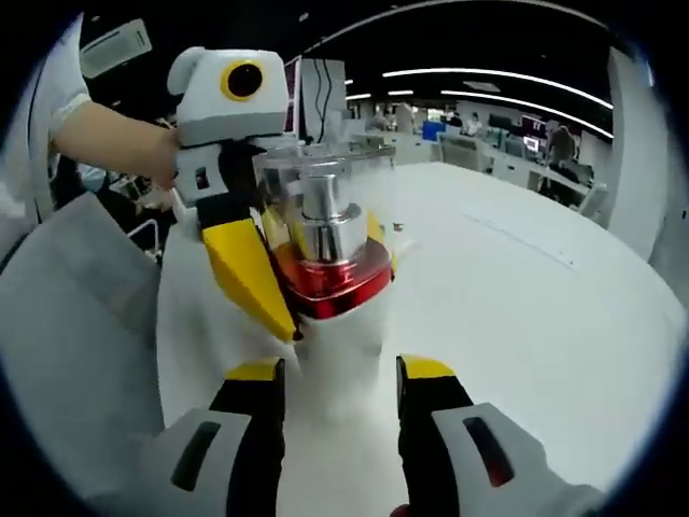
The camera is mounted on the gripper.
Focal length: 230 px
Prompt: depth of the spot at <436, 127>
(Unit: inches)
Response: 89.7 inches

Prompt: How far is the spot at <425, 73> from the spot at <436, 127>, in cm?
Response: 355.2 centimeters

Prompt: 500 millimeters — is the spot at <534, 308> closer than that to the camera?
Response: yes

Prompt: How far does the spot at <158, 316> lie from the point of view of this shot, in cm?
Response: 22.5 centimeters

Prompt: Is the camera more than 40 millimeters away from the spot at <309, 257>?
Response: yes

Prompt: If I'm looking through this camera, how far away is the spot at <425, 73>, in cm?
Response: 395.1 centimeters

